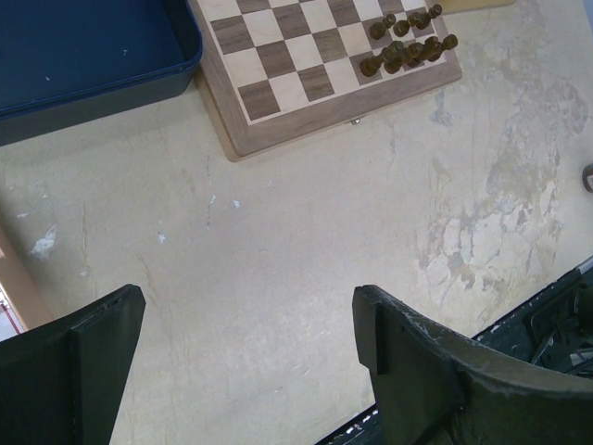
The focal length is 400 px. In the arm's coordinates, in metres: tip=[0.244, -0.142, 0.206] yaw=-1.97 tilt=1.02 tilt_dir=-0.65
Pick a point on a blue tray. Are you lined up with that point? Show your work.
Blue tray: at (18, 69)
Where the gripper would land, going straight down: (173, 287)
Error right in the image ≈ -0.123 m
Error up in the image ≈ 0.162 m
Image right, in the arm's axes = (cos(yaw), sin(yaw)) = (cos(-1.97), sin(-1.97)) = (-0.389, -0.921)
Image up, in the arm's axes = (-sin(yaw), cos(yaw)) = (0.921, -0.389)
Move = error right · image right + error up · image up = -0.123 · (-0.389, -0.921) + 0.162 · (0.921, -0.389) = (0.197, 0.050) m
New position = tip + move = (0.244, -0.142) + (0.197, 0.050) = (0.441, -0.092) m
Distance to move = √(0.197² + 0.050²) = 0.203 m
Lined up (within 0.02 m)? 0.203 ≥ 0.02, so no
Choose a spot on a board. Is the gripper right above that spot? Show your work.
Board: at (285, 85)
Where the gripper would land, going straight down: (173, 287)
Error right in the image ≈ 0.087 m
Error up in the image ≈ 0.178 m
Image right, in the arm's axes = (cos(yaw), sin(yaw)) = (cos(-1.97), sin(-1.97)) = (-0.389, -0.921)
Image up, in the arm's axes = (-sin(yaw), cos(yaw)) = (0.921, -0.389)
Move = error right · image right + error up · image up = 0.087 · (-0.389, -0.921) + 0.178 · (0.921, -0.389) = (0.130, -0.149) m
New position = tip + move = (0.244, -0.142) + (0.130, -0.149) = (0.374, -0.291) m
Distance to move = √(0.130² + (-0.149)²) = 0.198 m
Lined up (within 0.02 m)? 0.198 ≥ 0.02, so no
